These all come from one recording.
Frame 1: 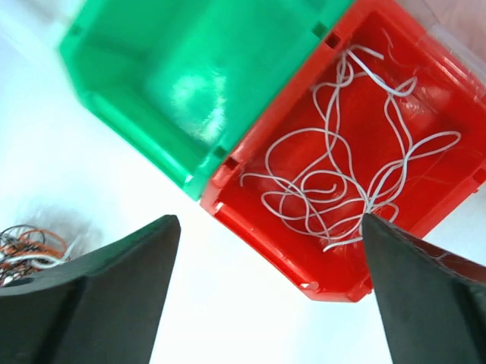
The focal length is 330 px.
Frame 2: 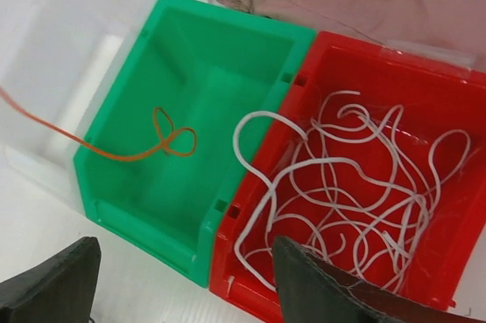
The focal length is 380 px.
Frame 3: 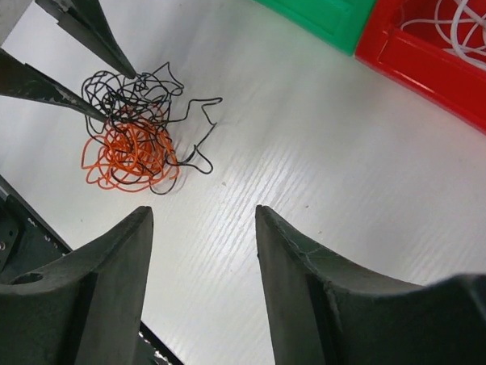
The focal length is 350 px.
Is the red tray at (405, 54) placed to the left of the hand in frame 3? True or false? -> false
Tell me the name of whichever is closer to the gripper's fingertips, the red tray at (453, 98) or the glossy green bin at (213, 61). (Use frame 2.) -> red tray
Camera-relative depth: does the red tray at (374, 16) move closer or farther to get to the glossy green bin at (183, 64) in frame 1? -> farther
